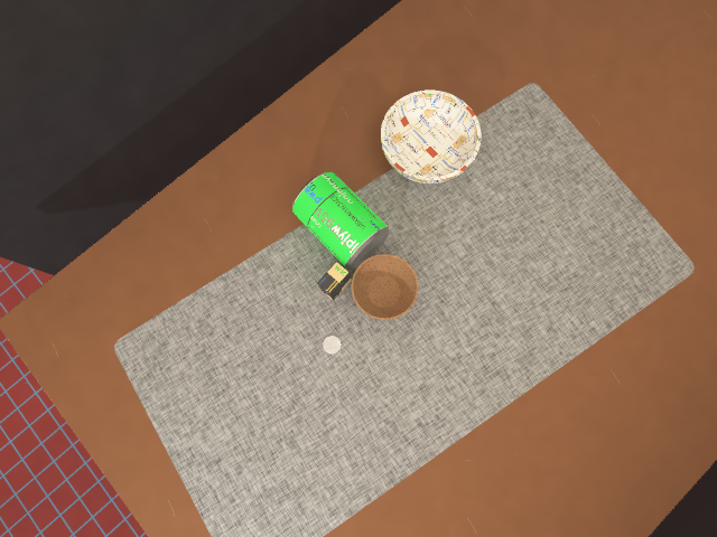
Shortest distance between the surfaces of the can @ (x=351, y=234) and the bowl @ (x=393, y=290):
0.2 inches
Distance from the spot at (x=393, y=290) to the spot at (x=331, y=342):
4.1 inches
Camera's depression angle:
76°
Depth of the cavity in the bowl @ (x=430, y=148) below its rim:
1.4 inches
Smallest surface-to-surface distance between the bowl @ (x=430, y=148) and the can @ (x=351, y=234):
2.6 inches
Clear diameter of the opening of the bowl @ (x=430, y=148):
4.9 inches
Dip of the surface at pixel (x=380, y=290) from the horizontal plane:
0°
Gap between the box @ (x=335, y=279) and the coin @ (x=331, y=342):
1.8 inches
